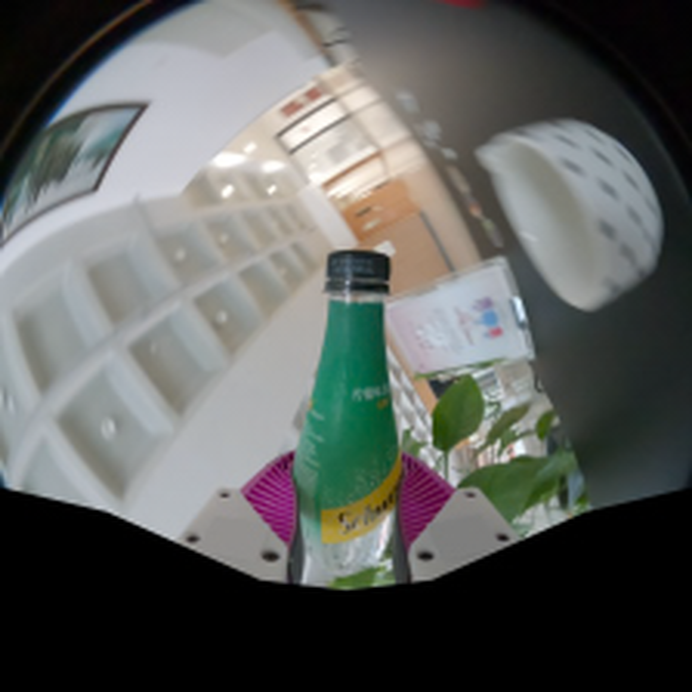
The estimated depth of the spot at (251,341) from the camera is 3.5 metres.
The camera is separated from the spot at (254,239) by 4.6 metres.
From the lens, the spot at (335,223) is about 7.5 metres away.
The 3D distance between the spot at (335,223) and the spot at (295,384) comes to 5.5 metres.
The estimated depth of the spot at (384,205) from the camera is 6.9 metres.
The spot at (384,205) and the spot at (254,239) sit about 4.1 metres from each other.
